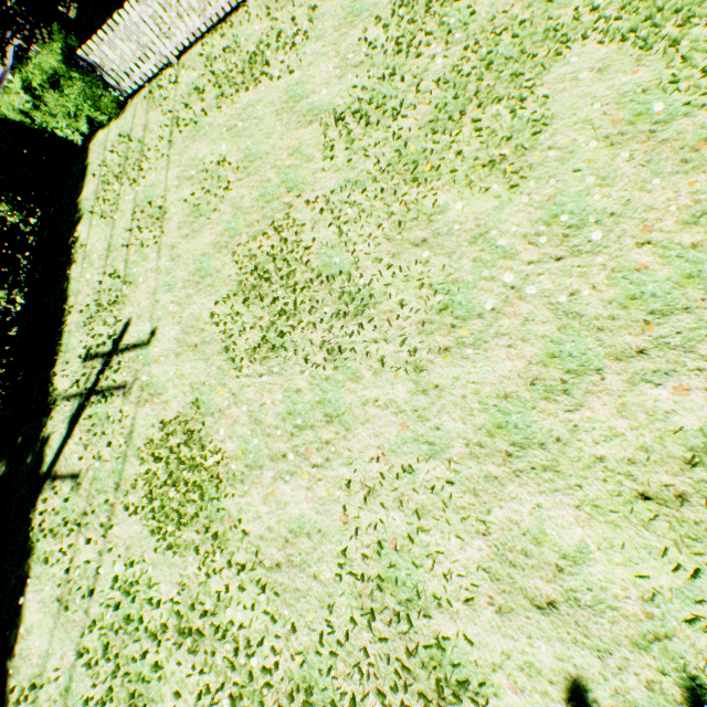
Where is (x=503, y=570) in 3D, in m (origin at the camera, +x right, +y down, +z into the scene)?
(1.37, 1.98, 3.23)

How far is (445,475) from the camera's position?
367 centimetres

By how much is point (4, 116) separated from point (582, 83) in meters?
13.5

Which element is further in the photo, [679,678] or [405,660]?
[405,660]

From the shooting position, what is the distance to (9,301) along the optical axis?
26.6 feet

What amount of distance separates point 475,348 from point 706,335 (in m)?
1.92

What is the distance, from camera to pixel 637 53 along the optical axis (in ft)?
13.4

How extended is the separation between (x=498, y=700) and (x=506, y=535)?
1.29m

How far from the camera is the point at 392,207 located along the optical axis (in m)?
4.97

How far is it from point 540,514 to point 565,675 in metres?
1.19

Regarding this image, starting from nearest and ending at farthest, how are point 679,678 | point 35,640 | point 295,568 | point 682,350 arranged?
1. point 679,678
2. point 682,350
3. point 295,568
4. point 35,640

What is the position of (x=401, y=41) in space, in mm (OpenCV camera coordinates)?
(800, -5193, 5883)

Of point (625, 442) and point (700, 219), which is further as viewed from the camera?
point (700, 219)

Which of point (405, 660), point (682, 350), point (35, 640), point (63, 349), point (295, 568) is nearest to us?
point (682, 350)

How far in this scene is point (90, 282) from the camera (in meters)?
8.05

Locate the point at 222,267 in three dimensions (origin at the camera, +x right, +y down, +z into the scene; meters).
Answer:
(-2.29, -1.50, 6.19)

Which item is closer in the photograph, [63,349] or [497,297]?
[497,297]

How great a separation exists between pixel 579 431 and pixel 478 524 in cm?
129

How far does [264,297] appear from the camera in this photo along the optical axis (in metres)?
5.54

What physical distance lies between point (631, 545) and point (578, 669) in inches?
42.5

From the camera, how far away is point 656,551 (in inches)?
112

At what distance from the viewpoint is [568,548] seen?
308 centimetres

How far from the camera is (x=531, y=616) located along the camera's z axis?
10.0 ft
